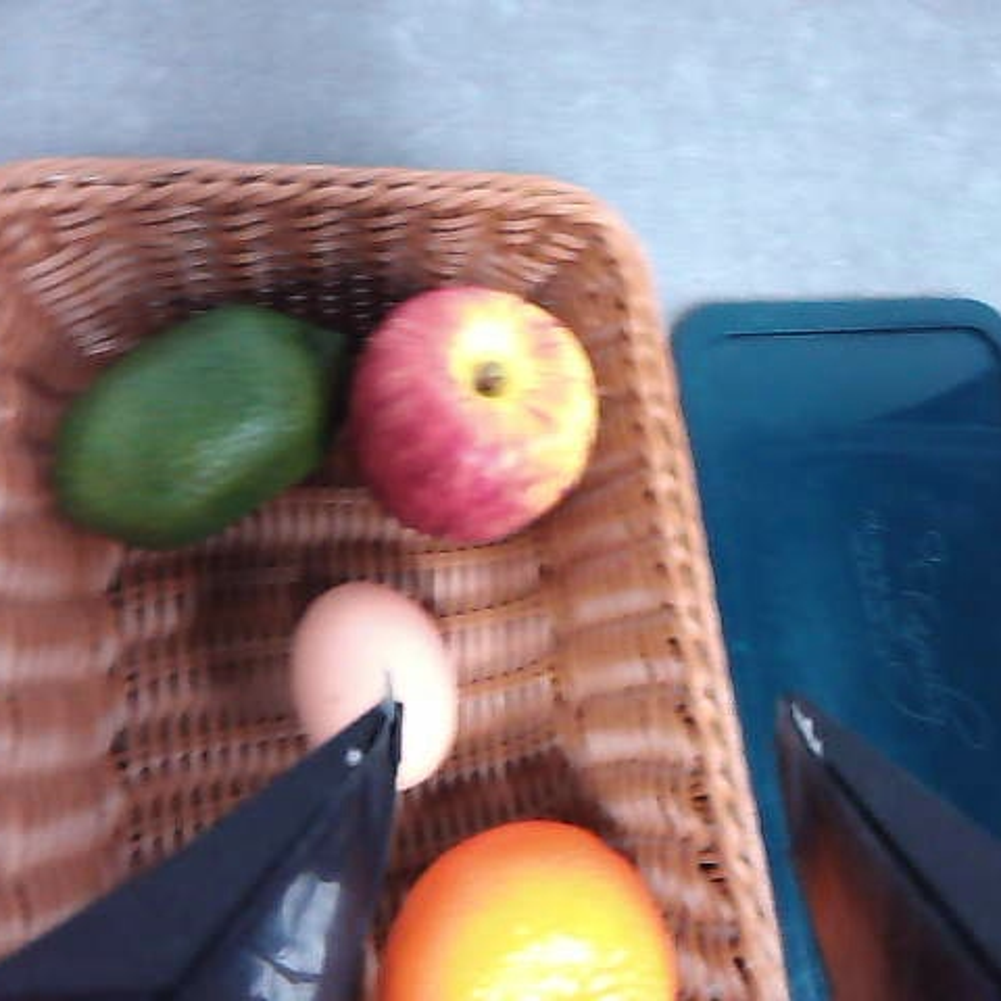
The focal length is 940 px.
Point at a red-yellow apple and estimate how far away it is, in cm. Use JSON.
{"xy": [474, 395], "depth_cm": 25.5}
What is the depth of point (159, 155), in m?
0.324
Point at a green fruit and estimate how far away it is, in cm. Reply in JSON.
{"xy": [209, 418], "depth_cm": 24.5}
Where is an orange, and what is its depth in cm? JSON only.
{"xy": [528, 912], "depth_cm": 24.0}
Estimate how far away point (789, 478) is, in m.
0.371
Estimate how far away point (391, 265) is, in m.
0.302
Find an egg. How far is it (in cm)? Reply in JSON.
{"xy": [368, 645], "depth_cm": 26.1}
